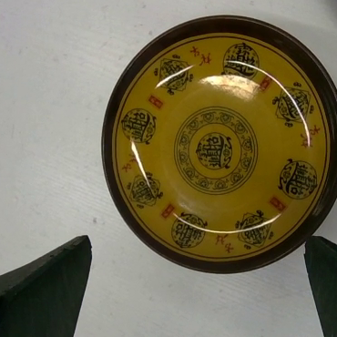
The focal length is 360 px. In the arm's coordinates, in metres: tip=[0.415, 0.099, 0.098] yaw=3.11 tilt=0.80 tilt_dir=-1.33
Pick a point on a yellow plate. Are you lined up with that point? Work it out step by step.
Yellow plate: at (222, 141)
Spot straight below the gripper: (229, 218)
Offset right in the image ~ -0.003 m
Offset up in the image ~ 0.047 m
Image right, in the arm's axes = (cos(yaw), sin(yaw)) = (cos(3.11), sin(3.11)) = (-1.000, 0.032)
Image up, in the arm's axes = (-sin(yaw), cos(yaw)) = (-0.032, -1.000)
Move = offset right * image right + offset up * image up = -0.003 * (-1.000, 0.032) + 0.047 * (-0.032, -1.000) = (0.001, -0.047) m
Goal = tip + move = (0.415, 0.099) + (0.001, -0.047) = (0.416, 0.052) m
Length of the move = sqrt(0.001**2 + (-0.047)**2) = 0.047 m
Lined up (within 0.02 m)? 0.047 >= 0.02, so no
